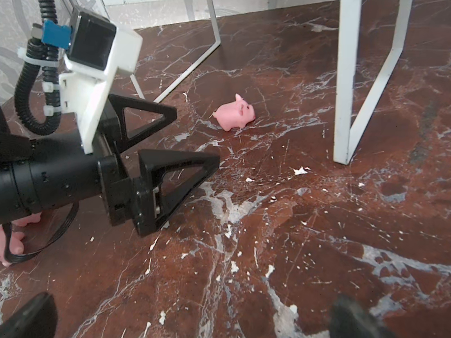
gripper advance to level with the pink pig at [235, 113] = 0.253 meters.
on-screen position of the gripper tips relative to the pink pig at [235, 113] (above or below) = Below.
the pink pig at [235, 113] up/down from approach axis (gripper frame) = 0.029 meters down.
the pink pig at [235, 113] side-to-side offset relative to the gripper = 0.060 meters right.
